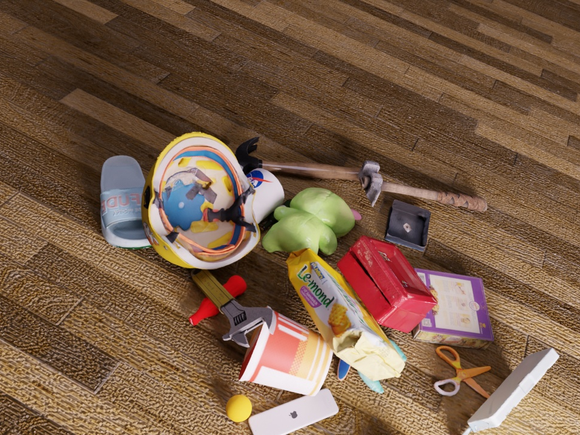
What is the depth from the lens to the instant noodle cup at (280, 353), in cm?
89.9
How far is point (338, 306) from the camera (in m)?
0.898
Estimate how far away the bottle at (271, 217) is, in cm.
114.3
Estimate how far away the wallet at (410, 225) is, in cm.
120.1
